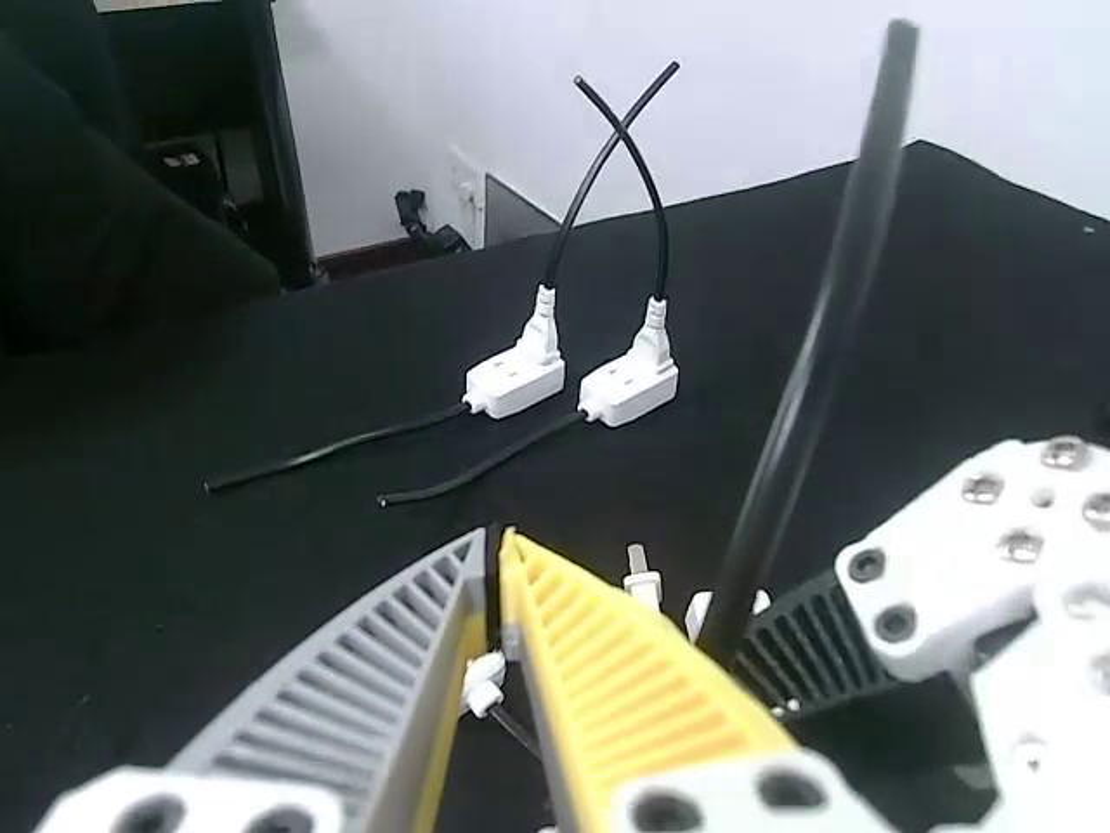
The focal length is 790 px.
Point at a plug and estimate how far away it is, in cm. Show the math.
Position in the image: (630, 386)
Opposite edges: (622, 356), (672, 397)
Apparent span = sqrt((672 - 622)^2 + (397 - 356)^2) = 65 px
Actual span: about 3.4 cm
Depth = focal length * actual span / apparent span = 790 * 3.4 / 65 = 41.3 cm
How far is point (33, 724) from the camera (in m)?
0.276
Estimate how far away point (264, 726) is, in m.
0.082
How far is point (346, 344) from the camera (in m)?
0.451
